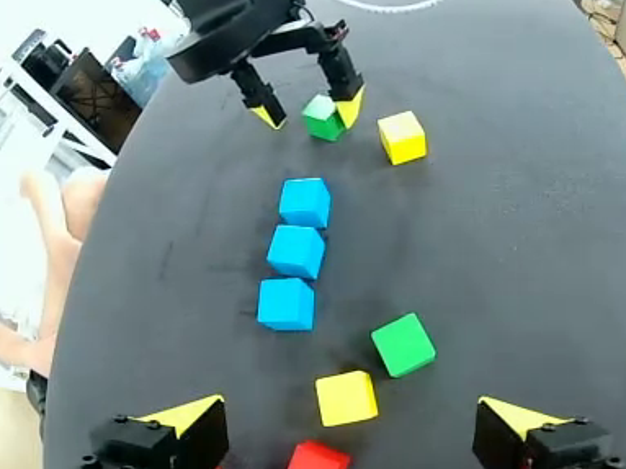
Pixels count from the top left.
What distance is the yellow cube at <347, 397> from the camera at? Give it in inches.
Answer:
7.4
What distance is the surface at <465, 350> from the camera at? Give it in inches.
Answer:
8.0
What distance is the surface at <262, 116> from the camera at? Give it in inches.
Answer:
13.5
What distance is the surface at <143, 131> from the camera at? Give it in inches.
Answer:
18.1
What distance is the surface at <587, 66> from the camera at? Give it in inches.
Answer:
10.9
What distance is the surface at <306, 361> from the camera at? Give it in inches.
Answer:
9.2
